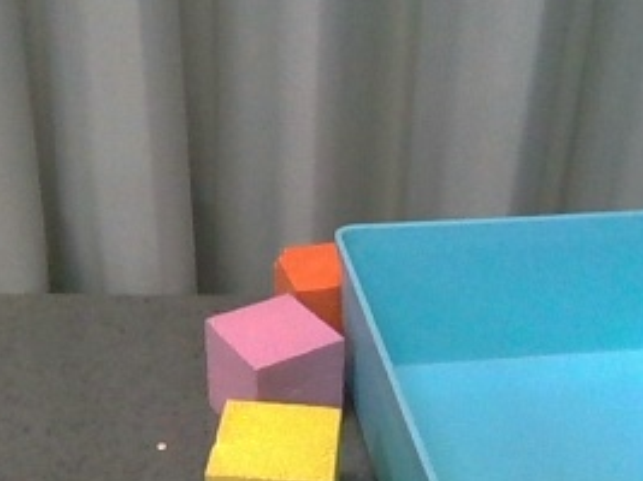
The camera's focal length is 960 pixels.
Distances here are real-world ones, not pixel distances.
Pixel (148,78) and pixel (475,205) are 25cm apart.
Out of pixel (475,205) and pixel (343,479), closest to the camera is pixel (343,479).
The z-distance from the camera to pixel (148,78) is 64cm.
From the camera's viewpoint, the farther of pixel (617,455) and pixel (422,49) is pixel (422,49).
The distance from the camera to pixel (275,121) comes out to 70cm.
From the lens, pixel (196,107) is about 69cm away.
